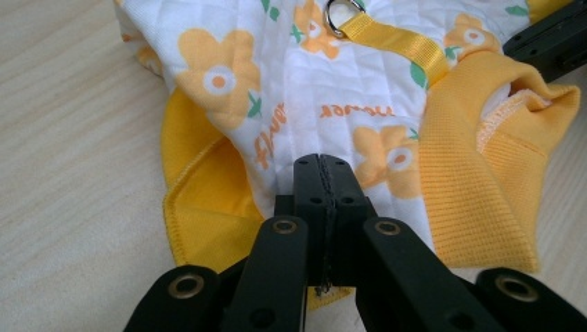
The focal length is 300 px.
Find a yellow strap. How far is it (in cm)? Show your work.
Location: (380, 36)
Edges: (351, 18), (447, 71)
Size in pixels = √((447 − 351)² + (71 − 18)²) = 110 px
Actual size ≈ 4.8 cm
Depth = focal length × actual size ÷ size in pixels = 300 × 4.8 ÷ 110 = 13.1 cm
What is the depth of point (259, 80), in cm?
9.1
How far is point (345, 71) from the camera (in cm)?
12.4
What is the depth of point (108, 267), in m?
0.099
